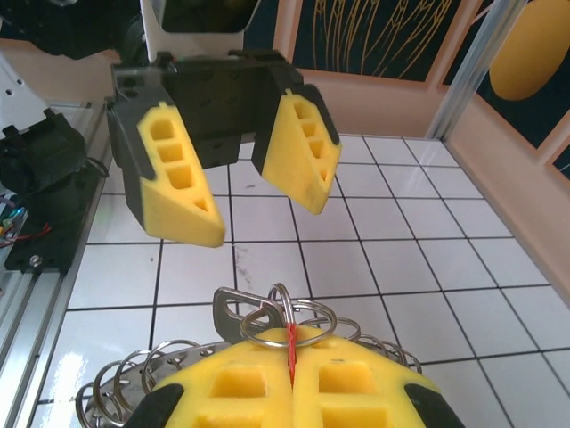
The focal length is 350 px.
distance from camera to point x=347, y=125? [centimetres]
82.7

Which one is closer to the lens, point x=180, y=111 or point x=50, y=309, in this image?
point x=180, y=111

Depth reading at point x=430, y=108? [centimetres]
83.7

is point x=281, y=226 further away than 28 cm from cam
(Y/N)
Y.

